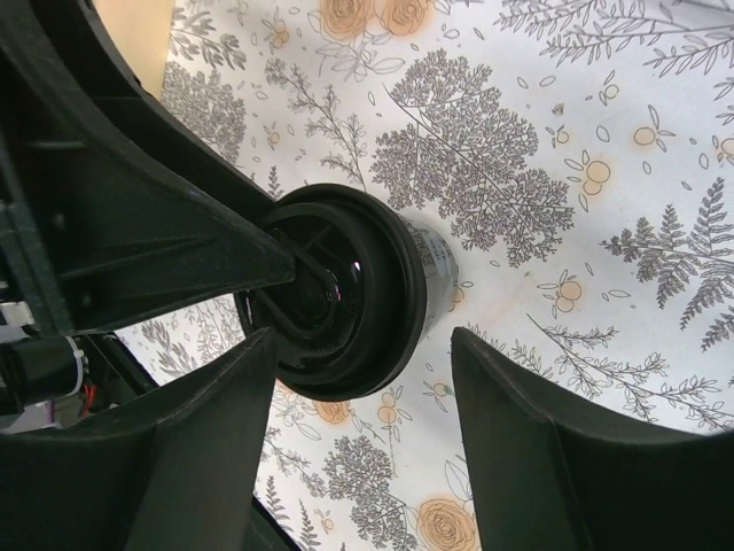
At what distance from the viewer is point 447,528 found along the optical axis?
10.90 inches

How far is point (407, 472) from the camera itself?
28.7 cm

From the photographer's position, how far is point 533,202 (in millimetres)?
235

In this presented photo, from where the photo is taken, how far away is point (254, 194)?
0.197 meters

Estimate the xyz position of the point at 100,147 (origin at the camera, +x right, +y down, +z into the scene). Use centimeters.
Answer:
(-7.7, -3.8, 12.9)

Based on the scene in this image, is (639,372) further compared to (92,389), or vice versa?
(92,389)

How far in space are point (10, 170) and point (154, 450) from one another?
0.099 metres

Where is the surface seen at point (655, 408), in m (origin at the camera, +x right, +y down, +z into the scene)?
(0.141, 0.062, 0.218)

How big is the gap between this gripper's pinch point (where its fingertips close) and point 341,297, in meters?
0.026

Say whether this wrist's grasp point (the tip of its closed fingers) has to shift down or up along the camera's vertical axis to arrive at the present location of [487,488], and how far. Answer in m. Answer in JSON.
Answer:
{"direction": "down", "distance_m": 0.030}

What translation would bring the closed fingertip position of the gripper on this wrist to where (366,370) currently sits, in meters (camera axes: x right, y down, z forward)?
(0.001, 0.016, 0.026)

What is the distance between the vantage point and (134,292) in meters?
0.161

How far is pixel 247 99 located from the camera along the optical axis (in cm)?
31.9

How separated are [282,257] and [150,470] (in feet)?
0.381

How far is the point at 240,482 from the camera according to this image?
4.28 inches

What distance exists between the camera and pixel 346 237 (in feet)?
0.543

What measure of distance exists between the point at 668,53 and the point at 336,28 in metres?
0.182

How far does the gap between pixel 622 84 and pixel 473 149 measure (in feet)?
0.247

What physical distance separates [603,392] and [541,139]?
0.435 feet

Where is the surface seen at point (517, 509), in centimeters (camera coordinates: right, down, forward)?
(2.8, 4.3, 8.5)

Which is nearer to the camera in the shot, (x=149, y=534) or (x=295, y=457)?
(x=149, y=534)

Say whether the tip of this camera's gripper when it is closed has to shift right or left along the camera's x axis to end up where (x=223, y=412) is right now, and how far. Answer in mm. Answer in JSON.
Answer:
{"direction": "left", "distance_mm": 29}

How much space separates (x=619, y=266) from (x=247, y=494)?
0.196 meters

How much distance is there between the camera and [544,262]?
0.772 feet

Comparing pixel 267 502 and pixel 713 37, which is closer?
pixel 713 37

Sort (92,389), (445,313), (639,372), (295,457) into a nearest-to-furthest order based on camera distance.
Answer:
(639,372) → (445,313) → (295,457) → (92,389)

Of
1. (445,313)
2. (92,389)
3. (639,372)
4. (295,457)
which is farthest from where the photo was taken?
(92,389)
